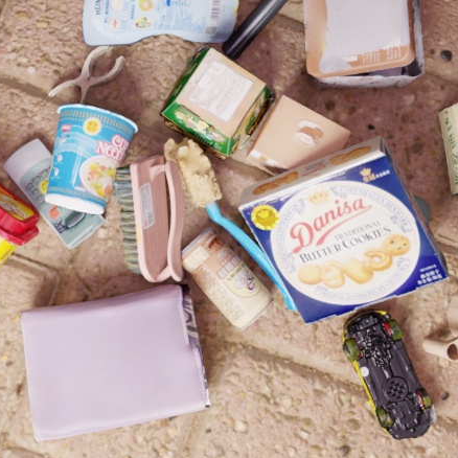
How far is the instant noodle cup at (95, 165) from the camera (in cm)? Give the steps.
Opposite edges: (103, 108), (74, 211)
Actual span ≈ 12.4 cm
Apparent span = sqrt((103 - 74)^2 + (211 - 108)^2) = 107 px
Focal length ≈ 960 px
Depth = focal length * actual span / apparent span = 960 * 12.4 / 107 = 111.3 cm
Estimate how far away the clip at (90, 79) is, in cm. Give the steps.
Opposite edges: (52, 97), (106, 45)
Actual span ≈ 9.2 cm
Apparent span = sqrt((106 - 52)^2 + (97 - 45)^2) = 75 px
Depth = focal length * actual span / apparent span = 960 * 9.2 / 75 = 117.8 cm
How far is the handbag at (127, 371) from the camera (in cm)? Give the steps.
Opposite edges: (26, 377), (200, 345)
Actual span ≈ 20.1 cm
Apparent span = sqrt((200 - 26)^2 + (377 - 345)^2) = 177 px
Depth = focal length * actual span / apparent span = 960 * 20.1 / 177 = 109.0 cm
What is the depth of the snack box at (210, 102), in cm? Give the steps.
Opposite edges: (177, 79), (255, 131)
Actual span ≈ 11.2 cm
Apparent span = sqrt((255 - 177)^2 + (131 - 79)^2) = 94 px
Depth = focal length * actual span / apparent span = 960 * 11.2 / 94 = 114.4 cm
